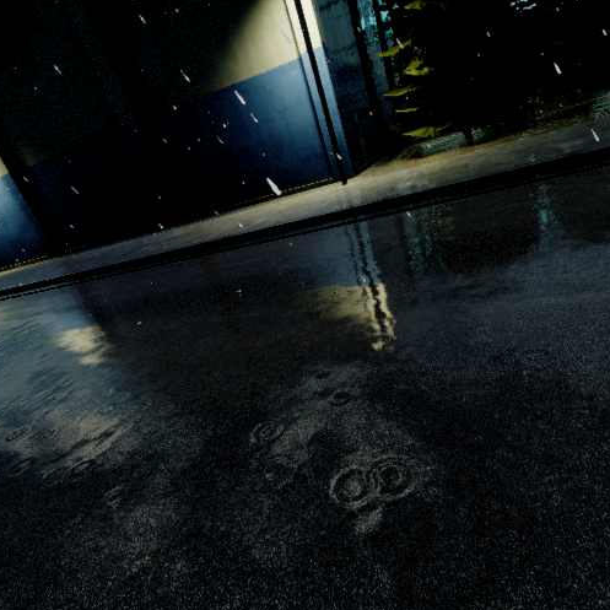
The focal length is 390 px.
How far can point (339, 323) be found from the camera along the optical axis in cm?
430

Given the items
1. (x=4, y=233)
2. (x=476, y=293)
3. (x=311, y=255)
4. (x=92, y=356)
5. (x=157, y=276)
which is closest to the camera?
(x=476, y=293)

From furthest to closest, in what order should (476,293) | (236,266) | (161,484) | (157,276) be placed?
(157,276) > (236,266) > (476,293) > (161,484)

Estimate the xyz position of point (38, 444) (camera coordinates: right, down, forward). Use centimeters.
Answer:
(-251, 133, 394)

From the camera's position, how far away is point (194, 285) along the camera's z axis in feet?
26.5

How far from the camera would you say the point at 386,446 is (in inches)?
95.3

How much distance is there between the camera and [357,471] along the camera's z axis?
2309 millimetres

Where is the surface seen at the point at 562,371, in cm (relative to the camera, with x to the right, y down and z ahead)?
(174, 45, 249)

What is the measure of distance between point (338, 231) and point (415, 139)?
94.4ft

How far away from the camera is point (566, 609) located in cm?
137

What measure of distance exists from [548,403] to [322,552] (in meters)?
1.58

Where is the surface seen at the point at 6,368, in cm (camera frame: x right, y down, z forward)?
(-471, 103, 667)

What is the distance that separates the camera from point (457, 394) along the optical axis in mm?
2630

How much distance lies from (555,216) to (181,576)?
5892 millimetres

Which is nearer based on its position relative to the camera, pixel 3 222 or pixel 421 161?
pixel 421 161

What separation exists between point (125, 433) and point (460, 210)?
6.43 m

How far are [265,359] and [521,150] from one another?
9.48m

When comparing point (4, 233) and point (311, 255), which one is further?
point (4, 233)

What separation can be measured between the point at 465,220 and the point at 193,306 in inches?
189

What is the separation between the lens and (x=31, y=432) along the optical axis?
423 centimetres

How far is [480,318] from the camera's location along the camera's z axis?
11.3 ft

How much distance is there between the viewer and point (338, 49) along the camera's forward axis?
65.8 feet

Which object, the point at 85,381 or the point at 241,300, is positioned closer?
the point at 85,381
